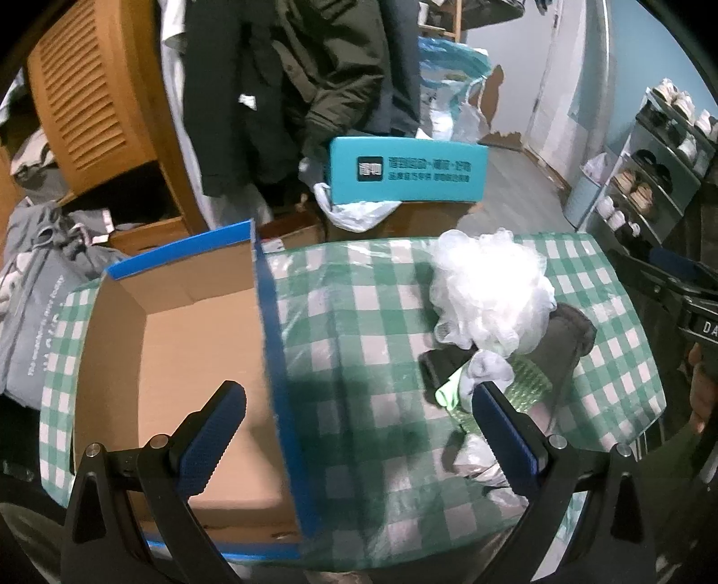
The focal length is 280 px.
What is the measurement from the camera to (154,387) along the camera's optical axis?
0.897 ft

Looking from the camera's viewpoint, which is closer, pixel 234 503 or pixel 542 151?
pixel 234 503

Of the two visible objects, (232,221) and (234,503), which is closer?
(234,503)

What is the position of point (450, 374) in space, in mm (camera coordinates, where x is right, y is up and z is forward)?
(93, -72, 258)

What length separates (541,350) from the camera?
26.8cm

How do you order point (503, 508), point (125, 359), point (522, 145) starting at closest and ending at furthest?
point (503, 508), point (125, 359), point (522, 145)

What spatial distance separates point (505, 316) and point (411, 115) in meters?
0.432

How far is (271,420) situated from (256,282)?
0.491 ft

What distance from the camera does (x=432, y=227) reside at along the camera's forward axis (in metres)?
0.641

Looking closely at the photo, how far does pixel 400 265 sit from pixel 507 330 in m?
0.176

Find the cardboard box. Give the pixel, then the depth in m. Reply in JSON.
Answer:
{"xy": [180, 360], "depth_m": 0.297}

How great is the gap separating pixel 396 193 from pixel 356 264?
24.5cm

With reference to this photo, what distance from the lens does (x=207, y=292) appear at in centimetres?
33.5

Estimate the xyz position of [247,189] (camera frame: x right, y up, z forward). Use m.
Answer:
(-0.321, 0.331, 0.713)

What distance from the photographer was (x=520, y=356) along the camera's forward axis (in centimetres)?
26.2

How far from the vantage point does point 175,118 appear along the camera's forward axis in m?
0.414

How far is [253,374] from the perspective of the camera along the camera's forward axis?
29.4 cm

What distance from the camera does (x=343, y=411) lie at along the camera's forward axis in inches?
10.36
